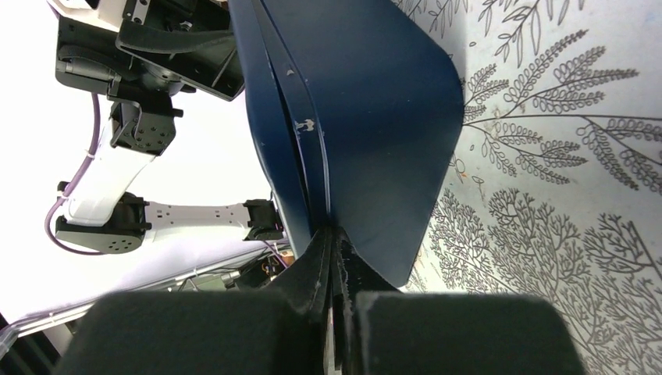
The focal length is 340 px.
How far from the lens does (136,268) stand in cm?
101.7

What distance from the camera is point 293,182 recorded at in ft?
0.406

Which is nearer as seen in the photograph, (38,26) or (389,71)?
(389,71)

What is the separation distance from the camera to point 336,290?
0.081 m

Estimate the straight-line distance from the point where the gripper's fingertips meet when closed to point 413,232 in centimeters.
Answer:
5.2

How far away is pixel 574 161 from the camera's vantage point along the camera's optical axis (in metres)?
0.082

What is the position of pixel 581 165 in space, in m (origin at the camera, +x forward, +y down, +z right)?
(0.081, -0.006, 0.060)

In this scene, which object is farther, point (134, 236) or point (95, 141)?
point (134, 236)

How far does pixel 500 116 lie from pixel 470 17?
0.032m

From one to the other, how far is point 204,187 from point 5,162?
463 mm

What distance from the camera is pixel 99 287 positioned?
3.298 feet

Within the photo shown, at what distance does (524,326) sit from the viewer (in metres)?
0.032

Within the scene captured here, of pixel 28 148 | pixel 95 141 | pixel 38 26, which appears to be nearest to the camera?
pixel 95 141

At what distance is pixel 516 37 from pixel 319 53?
0.064 meters

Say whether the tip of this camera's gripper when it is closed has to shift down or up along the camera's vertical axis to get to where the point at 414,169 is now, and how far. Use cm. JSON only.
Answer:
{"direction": "up", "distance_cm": 2.7}

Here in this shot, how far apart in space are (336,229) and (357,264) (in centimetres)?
3.9

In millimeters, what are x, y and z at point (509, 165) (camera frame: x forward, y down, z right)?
(105, -8, 55)

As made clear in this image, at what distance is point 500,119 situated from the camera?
4.06 inches

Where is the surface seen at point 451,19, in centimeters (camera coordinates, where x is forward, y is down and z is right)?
(11.1, -5.7, 3.9)

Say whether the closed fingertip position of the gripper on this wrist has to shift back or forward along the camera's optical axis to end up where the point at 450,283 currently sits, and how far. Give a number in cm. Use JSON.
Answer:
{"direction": "forward", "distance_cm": 2.0}

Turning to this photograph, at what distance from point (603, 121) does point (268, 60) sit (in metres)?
0.101

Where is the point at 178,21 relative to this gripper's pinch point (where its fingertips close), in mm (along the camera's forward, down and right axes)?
(158, -174, -143)

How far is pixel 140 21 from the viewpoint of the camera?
28.1 centimetres

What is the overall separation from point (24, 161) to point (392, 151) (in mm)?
1067

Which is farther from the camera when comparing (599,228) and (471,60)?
(471,60)

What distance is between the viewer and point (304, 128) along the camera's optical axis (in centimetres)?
11.3

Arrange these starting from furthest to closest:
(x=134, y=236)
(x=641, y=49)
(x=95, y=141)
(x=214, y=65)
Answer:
1. (x=134, y=236)
2. (x=95, y=141)
3. (x=214, y=65)
4. (x=641, y=49)
